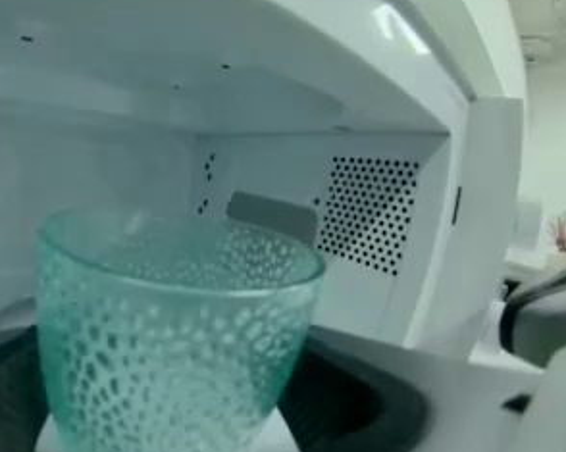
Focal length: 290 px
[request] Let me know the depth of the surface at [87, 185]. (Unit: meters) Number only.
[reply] 0.235
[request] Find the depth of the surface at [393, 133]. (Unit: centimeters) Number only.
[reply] 17.7
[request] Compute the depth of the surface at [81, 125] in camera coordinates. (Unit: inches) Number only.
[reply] 8.5
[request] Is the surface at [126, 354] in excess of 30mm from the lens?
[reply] yes
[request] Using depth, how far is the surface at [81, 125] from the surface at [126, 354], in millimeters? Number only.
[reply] 260
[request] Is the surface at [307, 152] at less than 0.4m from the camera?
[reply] yes
